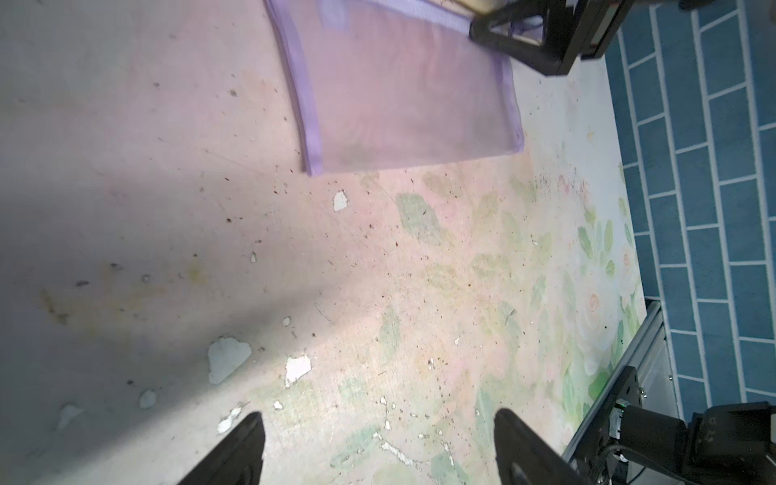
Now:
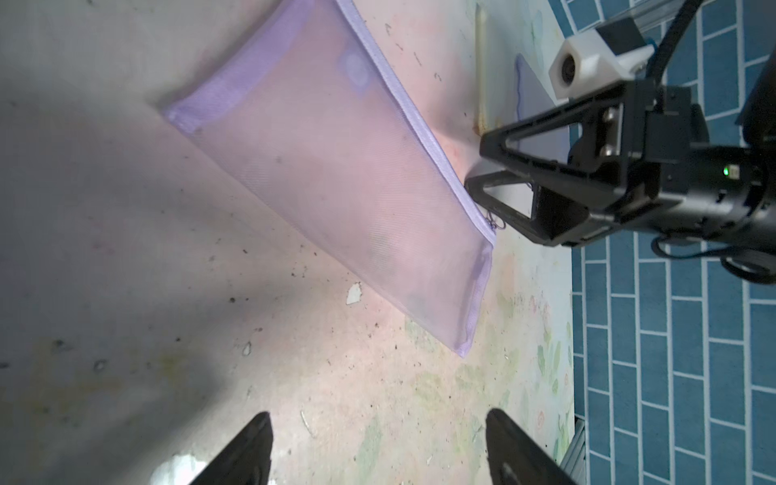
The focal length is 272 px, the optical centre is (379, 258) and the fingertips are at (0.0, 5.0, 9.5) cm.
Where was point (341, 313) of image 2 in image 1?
[331, 220]
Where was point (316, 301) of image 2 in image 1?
[303, 212]
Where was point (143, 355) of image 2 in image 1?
[173, 269]
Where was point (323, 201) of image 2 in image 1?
[287, 122]
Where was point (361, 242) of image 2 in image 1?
[334, 152]
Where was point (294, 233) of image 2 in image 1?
[267, 156]
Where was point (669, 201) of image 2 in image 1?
out of view
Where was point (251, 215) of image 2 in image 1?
[224, 147]
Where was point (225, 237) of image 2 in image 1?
[206, 170]
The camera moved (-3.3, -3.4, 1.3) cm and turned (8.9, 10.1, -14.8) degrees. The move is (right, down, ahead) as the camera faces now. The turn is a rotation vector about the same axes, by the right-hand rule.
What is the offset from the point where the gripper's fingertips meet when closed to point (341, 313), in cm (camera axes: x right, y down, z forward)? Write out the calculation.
In image 1: (331, 220)
Lens distortion: small, but non-square pixels can throw off triangulation
Depth: about 14.3 cm
Right of the camera: about -2.0 cm
Down from the camera: about 2.7 cm
From the fingertips = (right, down, depth) - fingertips = (-2.0, 2.7, 14.3) - (0.0, 5.0, 9.5) = (-2.0, -2.3, 4.8) cm
Is that point where the fingertips would close? no
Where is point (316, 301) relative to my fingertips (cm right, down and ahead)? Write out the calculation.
In image 1: (303, 212)
Lens distortion: small, but non-square pixels can throw off triangulation
Depth: about 13.3 cm
Right of the camera = (x - centre x) * depth / focal length = (316 - 379) * 13.3 / 272 = -3.1 cm
Down from the camera = (y - centre y) * depth / focal length = (301 - 258) * 13.3 / 272 = 2.1 cm
From the fingertips = (right, down, depth) - fingertips = (-3.1, 2.1, 13.3) - (0.0, 5.0, 9.5) = (-3.1, -2.9, 3.8) cm
Is that point where the fingertips would close? no
